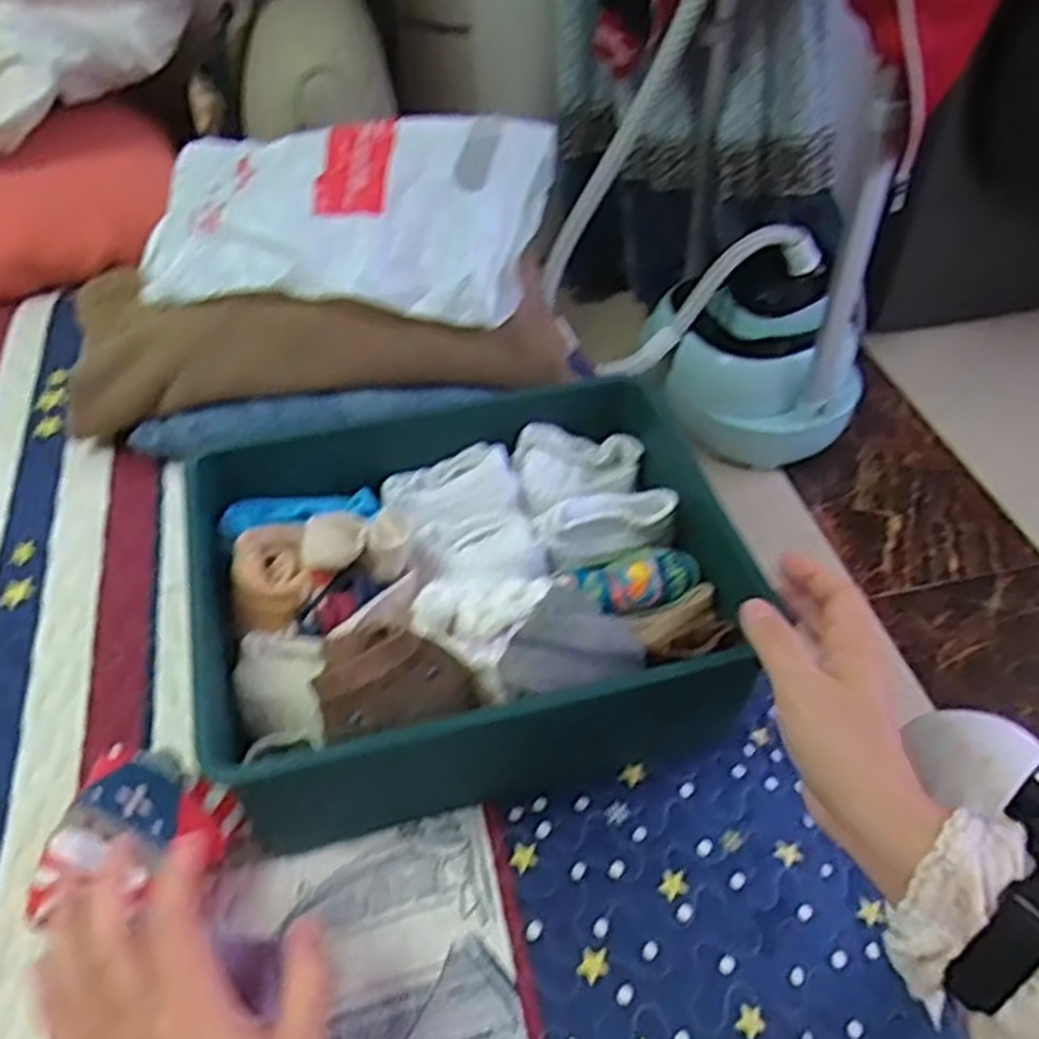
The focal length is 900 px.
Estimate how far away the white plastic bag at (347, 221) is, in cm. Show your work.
Opposite edges: (168, 195), (541, 223)
True span ≈ 29.3 cm
Apparent span = sqrt((541 - 168)^2 + (223 - 195)^2) = 374 px
Distance from the camera = focal length * true span / apparent span = 900 * 29.3 / 374 = 70.5 cm
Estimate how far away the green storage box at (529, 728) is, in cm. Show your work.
Opposite edges: (194, 729), (770, 586)
True span ≈ 36.4 cm
Apparent span = sqrt((770 - 194)^2 + (729 - 586)^2) = 593 px
Distance from the camera = focal length * true span / apparent span = 900 * 36.4 / 593 = 55.2 cm
